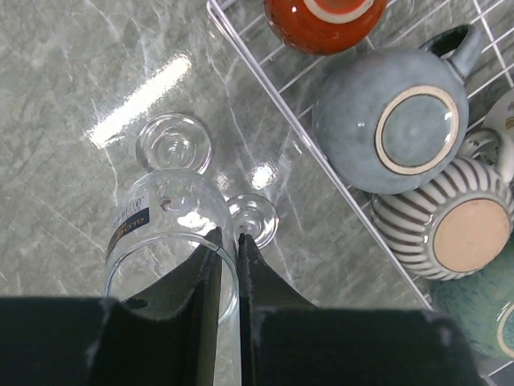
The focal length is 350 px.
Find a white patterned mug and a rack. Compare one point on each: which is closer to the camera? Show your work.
White patterned mug: at (445, 228), depth ≈ 24.6 cm
Rack: at (233, 3), depth ≈ 29.2 cm
Depths: 24.6 < 29.2
Closer: white patterned mug
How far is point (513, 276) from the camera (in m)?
0.271
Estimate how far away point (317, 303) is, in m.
0.409
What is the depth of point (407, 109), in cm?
20.3
